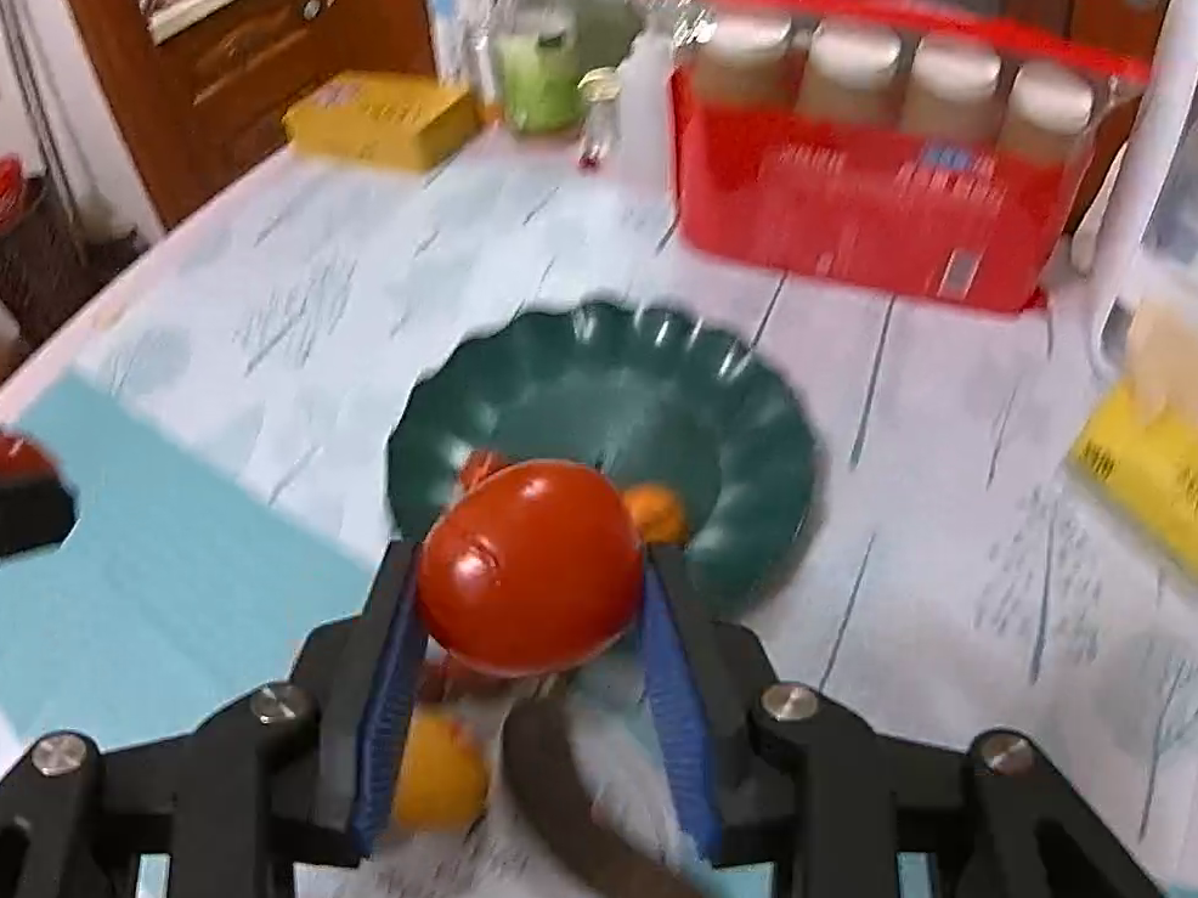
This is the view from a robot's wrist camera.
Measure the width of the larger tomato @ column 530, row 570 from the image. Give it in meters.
Around 0.035 meters
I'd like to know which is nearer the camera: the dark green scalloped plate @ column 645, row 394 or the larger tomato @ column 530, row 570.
The larger tomato
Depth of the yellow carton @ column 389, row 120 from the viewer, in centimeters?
Around 66.7 centimeters
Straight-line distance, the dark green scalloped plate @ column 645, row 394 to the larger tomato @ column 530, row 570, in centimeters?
Around 36.2 centimeters
